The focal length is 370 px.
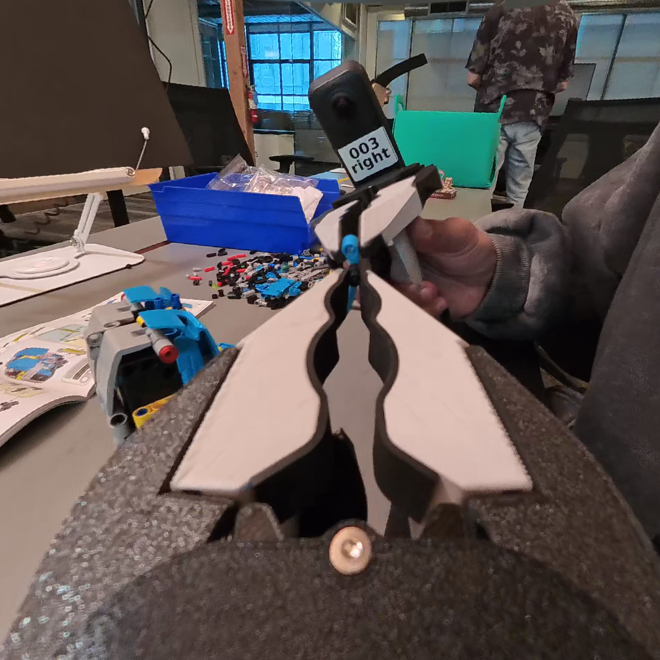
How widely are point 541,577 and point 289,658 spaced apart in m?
0.033

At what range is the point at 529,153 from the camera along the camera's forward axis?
1859mm

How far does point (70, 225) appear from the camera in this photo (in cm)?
314.4

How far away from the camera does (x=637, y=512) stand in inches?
6.92

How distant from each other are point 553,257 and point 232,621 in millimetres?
337

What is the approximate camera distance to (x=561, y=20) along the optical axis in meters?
1.566

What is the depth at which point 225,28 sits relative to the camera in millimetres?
3820

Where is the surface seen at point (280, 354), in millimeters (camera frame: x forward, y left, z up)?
(94, 12, -5)

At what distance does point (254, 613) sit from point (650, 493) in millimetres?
208

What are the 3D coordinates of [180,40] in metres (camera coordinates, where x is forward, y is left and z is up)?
(4.803, 1.919, 3.815)

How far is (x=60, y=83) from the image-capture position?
48.2 cm

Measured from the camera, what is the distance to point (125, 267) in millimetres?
584

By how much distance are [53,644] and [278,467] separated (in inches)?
1.33

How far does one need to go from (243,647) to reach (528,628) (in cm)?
3.4

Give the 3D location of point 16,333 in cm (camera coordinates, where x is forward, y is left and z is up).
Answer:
(38.4, 29.8, 0.0)

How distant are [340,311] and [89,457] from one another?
0.237 m

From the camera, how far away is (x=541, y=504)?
0.199 ft

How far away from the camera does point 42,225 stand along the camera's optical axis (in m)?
2.780
